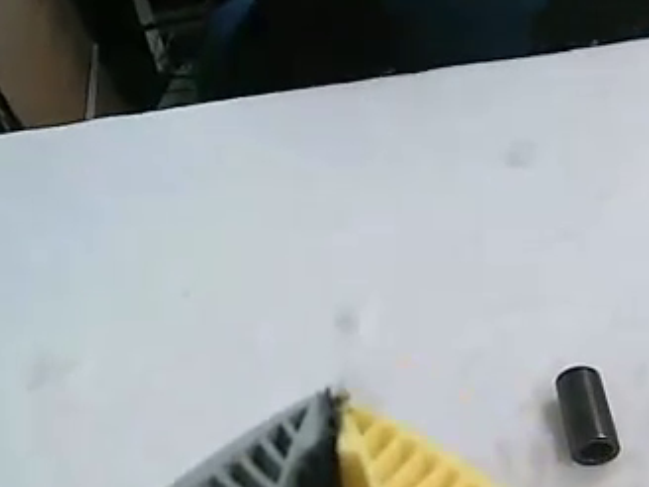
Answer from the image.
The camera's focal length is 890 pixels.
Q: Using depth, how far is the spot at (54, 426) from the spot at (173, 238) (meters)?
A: Around 0.120 m.
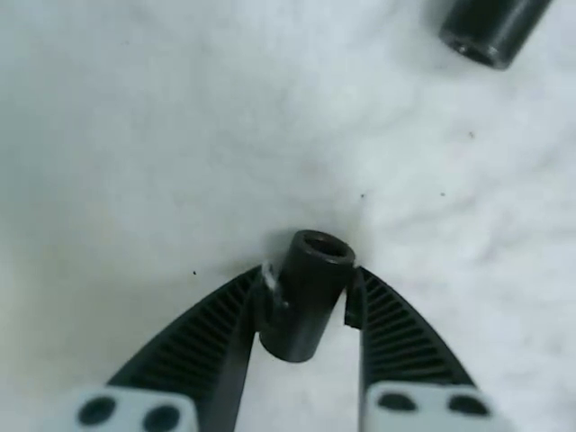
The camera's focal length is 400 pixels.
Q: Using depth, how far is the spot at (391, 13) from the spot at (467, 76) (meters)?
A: Around 0.024 m.
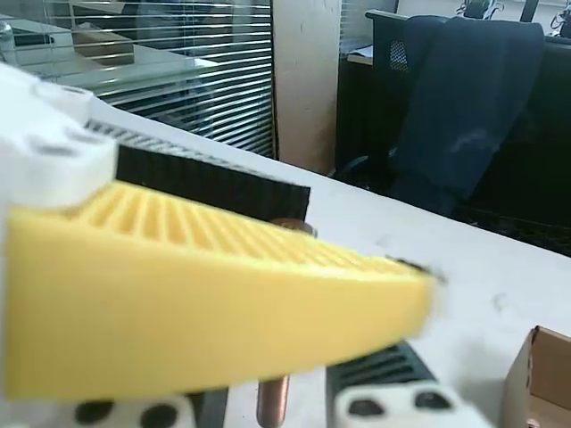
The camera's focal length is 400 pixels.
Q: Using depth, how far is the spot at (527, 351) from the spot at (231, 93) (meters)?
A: Around 0.935 m.
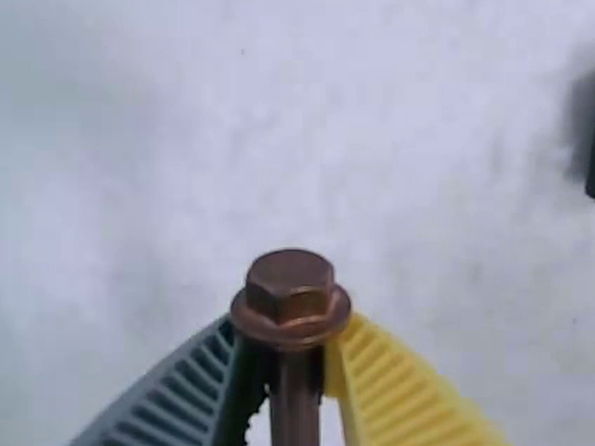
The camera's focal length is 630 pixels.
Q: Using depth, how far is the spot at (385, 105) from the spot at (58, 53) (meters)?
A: Around 0.094 m.
